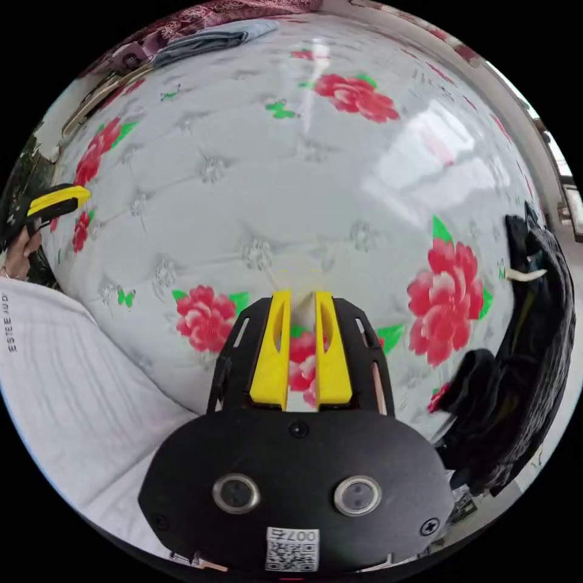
Operator: Is point (151, 328) more than 13 inches from where the picture was taken? (Y/N)
Robot: N.
Operator: Which of point (410, 317) and point (281, 419) is at the greater distance from the camera?
Robot: Point (410, 317), by depth.
Operator: please estimate depth for point (426, 327)
No need to be exact.
Robot: About 8 inches from the camera.
